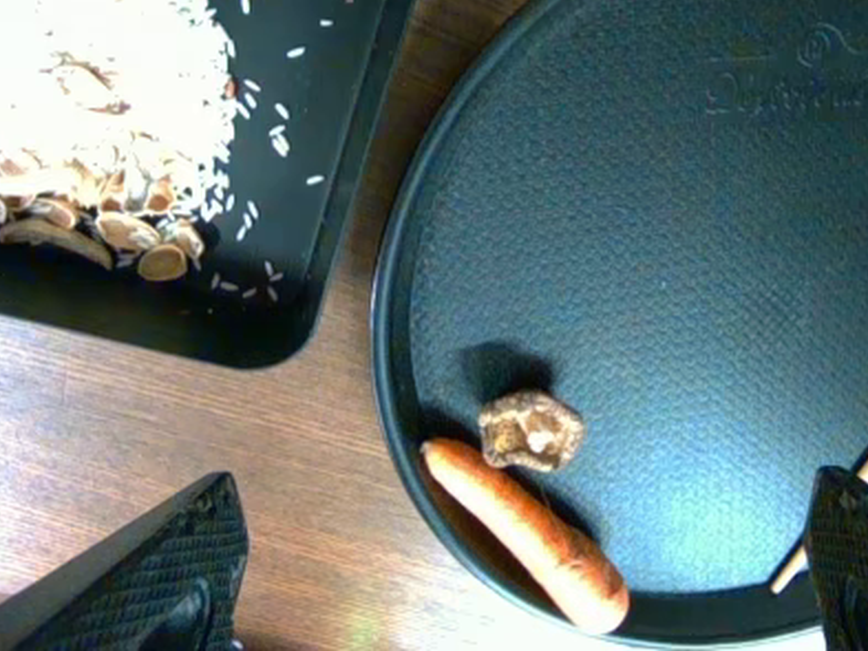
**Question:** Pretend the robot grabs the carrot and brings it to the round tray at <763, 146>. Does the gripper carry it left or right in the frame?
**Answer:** right

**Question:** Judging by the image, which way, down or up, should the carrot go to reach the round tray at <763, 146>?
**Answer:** up

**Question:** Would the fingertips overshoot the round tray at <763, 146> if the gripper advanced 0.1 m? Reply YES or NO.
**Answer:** NO

